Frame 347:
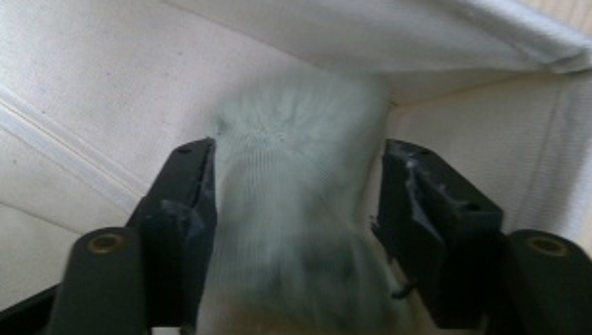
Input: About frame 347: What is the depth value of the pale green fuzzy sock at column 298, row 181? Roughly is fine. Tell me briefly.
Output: Roughly 17cm from the viewpoint.
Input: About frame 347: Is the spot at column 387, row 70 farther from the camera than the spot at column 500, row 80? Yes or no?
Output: Yes
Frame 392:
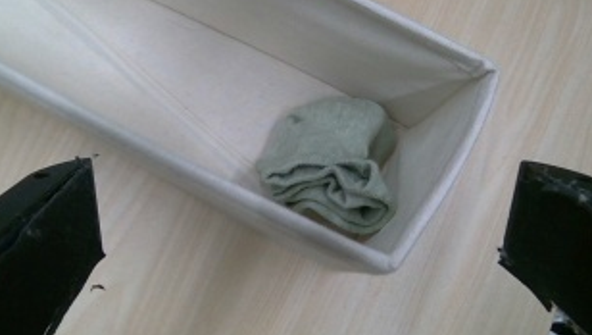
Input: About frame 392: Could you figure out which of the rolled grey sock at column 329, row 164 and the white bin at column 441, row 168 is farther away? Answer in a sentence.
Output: The rolled grey sock is the more distant one.
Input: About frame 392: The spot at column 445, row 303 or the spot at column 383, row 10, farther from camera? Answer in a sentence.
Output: The spot at column 445, row 303 is further away.
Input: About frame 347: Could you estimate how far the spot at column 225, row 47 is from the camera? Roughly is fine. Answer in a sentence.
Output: I'd estimate 17cm.
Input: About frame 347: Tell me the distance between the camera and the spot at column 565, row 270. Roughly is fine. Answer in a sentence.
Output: I'd estimate 7cm.
